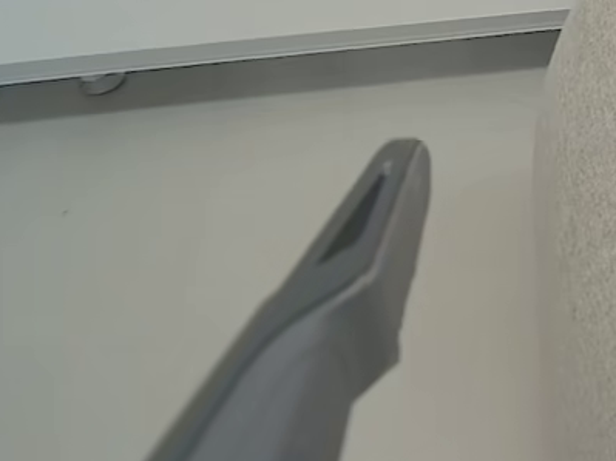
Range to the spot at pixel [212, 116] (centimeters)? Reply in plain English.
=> From the lens, the spot at pixel [212, 116] is about 70.7 cm away.
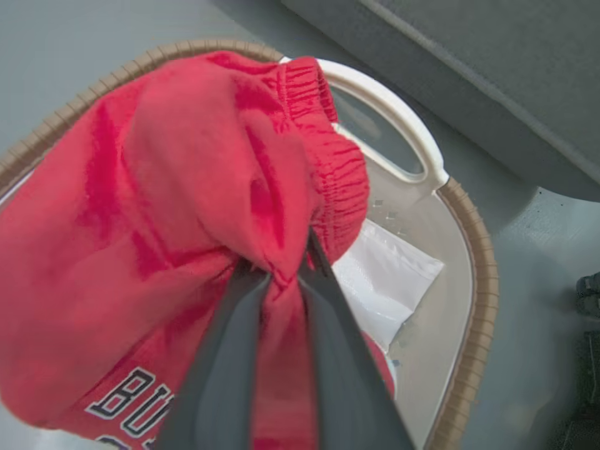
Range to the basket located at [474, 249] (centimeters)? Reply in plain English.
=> From the lens, the basket located at [474, 249] is about 17.7 cm away.
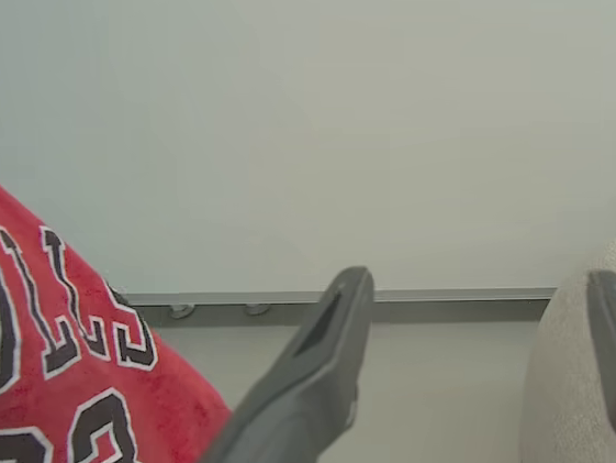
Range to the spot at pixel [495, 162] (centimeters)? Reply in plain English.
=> From the lens, the spot at pixel [495, 162] is about 60.8 cm away.
